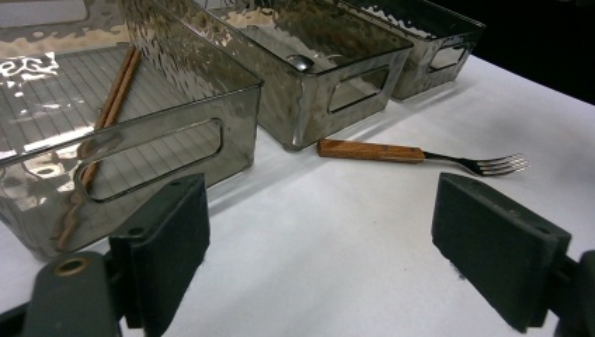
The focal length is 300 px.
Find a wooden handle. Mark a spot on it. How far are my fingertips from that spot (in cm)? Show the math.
Where the fingertips would meet: pixel (325, 186), depth ≈ 11.2 cm
Wooden handle: pixel (340, 149), depth ≈ 27.0 cm
Ahead = object depth − fingertip depth = 27.0 − 11.2 = 15.8 cm
Right of the fingertips ≈ 2.9 cm
Down from the fingertips ≈ -2.3 cm
Straight-line distance = √(ahead² + right² + down²) = √(15.8² + 2.9² + (-2.3)²) = 16.2 cm
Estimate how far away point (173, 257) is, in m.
0.073
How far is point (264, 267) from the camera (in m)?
0.188
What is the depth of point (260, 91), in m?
0.201
